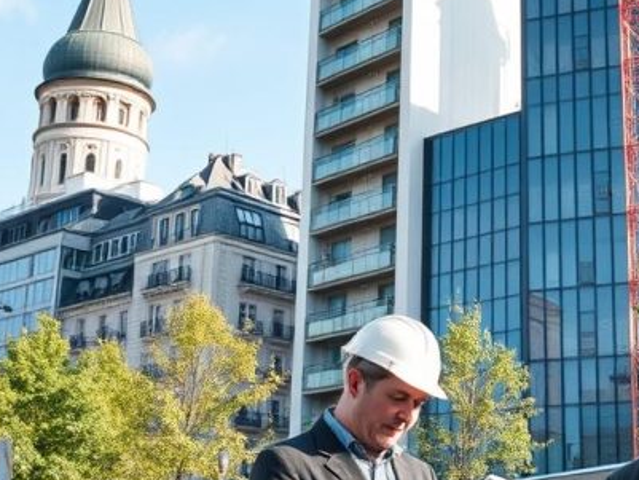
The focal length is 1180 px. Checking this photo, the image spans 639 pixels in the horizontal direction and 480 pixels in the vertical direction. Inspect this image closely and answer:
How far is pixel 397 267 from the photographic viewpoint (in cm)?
6097

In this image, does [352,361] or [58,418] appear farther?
[58,418]

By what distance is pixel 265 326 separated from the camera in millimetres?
70833

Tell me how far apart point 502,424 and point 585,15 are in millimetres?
28714

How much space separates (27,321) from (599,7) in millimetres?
42428

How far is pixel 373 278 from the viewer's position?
207 ft

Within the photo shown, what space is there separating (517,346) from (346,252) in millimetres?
12772

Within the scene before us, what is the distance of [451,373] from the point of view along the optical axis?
41.6 metres

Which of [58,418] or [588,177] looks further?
[588,177]

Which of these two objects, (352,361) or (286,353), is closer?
(352,361)

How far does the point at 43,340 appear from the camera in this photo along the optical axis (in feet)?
106

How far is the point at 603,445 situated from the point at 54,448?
3193 centimetres

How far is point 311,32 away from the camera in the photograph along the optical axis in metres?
70.5

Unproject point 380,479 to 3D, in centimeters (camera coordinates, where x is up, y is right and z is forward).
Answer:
(-79, 20, 389)

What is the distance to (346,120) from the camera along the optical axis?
2598 inches

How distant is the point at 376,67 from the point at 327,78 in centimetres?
324

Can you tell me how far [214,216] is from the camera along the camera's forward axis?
7041cm

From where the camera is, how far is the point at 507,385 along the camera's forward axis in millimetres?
42550

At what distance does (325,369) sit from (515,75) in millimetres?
21957

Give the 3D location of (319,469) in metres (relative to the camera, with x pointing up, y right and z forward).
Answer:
(-0.72, 0.00, 3.75)

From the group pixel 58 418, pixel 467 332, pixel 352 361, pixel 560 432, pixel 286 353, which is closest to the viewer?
pixel 352 361

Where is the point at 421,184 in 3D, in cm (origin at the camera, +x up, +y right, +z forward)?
(296, 540, 6238)

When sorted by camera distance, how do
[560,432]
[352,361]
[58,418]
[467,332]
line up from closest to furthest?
[352,361] < [58,418] < [467,332] < [560,432]
